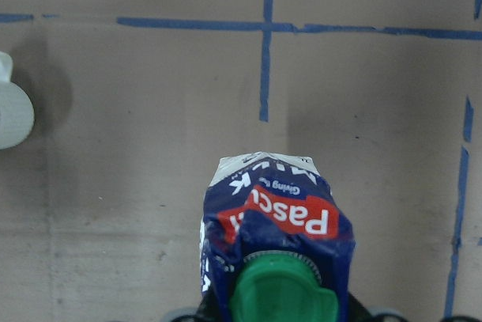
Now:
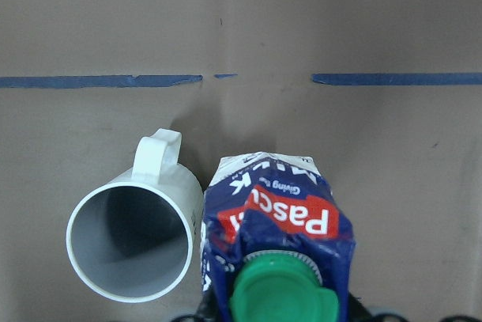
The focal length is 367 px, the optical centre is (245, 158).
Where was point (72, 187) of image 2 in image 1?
out of view
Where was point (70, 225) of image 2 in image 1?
out of view
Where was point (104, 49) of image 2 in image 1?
out of view
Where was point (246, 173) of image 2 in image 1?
moved
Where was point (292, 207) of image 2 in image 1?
moved
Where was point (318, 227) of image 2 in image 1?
moved
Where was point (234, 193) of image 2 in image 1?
moved
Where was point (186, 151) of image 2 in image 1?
[21, 74]
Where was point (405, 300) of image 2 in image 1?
[201, 208]
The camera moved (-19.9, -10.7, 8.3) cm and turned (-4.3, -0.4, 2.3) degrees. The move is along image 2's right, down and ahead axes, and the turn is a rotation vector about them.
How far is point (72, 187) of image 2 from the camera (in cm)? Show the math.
In image 1: out of view, so can't triangulate
Estimated depth: about 32.2 cm
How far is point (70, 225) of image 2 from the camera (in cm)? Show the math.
In image 1: out of view, so can't triangulate
Estimated depth: about 23.2 cm
